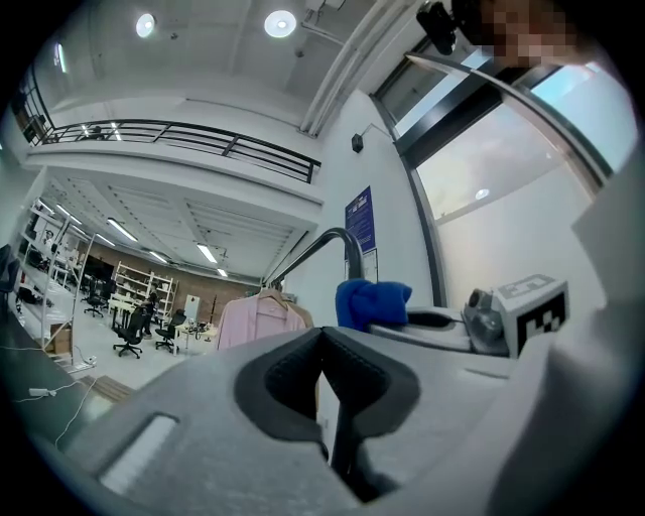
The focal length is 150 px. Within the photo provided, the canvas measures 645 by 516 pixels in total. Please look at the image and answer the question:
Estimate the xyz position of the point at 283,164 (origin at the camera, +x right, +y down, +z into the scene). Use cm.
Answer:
(-61.2, -141.6, 212.6)

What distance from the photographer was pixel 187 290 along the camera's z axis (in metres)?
4.293

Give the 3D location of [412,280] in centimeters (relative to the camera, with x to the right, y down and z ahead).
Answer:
(39.5, 11.1, 60.9)

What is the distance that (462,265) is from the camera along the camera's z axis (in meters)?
0.645

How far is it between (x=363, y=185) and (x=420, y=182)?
1.460 ft

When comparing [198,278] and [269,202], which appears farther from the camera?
[198,278]

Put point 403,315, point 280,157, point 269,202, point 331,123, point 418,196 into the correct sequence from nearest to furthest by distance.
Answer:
point 403,315, point 418,196, point 269,202, point 280,157, point 331,123

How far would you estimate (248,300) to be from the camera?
74.8 centimetres

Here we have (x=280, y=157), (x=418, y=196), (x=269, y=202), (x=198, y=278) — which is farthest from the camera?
(x=198, y=278)

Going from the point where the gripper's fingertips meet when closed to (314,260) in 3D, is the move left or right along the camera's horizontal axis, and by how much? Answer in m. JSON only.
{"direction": "left", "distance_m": 0.095}

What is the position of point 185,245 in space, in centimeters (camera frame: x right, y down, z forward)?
(-347.4, -25.6, 308.4)

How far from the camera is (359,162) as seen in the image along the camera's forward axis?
3.783ft

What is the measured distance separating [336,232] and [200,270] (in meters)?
6.069

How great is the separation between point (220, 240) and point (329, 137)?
3024mm

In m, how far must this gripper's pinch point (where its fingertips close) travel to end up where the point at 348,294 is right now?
0.059

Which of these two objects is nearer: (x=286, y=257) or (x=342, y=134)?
(x=342, y=134)

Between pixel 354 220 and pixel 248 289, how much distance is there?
18.279 ft

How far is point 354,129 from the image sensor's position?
1.418m

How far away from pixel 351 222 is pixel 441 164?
81.4 centimetres

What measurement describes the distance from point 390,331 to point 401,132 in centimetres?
182.7

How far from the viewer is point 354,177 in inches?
46.31

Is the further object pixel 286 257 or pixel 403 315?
pixel 286 257

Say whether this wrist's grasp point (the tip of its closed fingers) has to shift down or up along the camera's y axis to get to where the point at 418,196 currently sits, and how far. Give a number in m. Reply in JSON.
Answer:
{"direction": "up", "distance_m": 0.437}

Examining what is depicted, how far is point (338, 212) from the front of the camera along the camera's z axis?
1.347 metres

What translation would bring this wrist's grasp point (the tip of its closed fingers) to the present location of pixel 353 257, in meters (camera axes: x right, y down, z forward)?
(0.038, -0.050, 0.117)

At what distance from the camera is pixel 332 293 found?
1111 mm

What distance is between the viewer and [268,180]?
1575 millimetres
